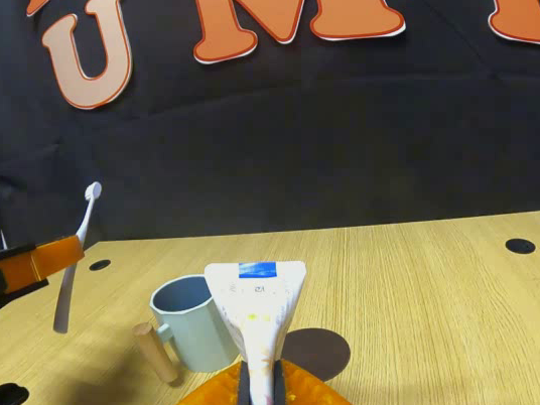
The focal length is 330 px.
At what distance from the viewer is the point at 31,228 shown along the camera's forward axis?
709 millimetres

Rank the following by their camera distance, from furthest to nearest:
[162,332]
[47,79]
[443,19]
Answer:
[47,79] → [443,19] → [162,332]

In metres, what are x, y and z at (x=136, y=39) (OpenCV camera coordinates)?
(-0.245, -0.356, 0.499)

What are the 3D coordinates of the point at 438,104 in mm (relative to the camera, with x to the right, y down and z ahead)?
(258, -175, 424)

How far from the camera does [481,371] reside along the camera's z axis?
0.202 m

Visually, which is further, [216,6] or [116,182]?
[116,182]

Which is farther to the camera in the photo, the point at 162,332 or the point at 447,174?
the point at 447,174

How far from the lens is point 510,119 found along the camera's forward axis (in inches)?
15.42

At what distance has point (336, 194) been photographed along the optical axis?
0.550m

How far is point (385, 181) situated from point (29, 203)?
33.70 inches

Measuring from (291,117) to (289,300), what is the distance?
418mm

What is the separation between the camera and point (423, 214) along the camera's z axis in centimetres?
52.0

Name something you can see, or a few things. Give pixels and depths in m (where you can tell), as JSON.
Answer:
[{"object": "desktop", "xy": [475, 327], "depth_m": 0.258}, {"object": "cup", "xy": [193, 322], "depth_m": 0.253}, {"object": "toothbrush", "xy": [65, 301]}, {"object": "coaster", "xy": [318, 353], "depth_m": 0.282}]

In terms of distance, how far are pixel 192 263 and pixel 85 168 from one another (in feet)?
1.288

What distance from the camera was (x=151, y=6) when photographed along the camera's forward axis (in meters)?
0.460

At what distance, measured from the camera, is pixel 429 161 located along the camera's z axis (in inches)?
18.67

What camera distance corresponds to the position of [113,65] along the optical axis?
0.536 meters

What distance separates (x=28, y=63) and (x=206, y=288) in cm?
80.0
